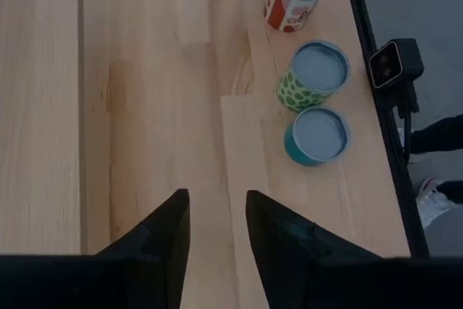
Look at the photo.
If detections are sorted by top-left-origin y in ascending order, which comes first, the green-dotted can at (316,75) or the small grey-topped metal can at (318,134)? The green-dotted can.
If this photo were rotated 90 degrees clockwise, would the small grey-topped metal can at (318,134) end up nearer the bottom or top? Bottom.
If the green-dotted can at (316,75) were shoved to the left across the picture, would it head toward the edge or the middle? The middle.
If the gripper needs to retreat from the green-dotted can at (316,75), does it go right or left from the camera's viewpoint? Left.
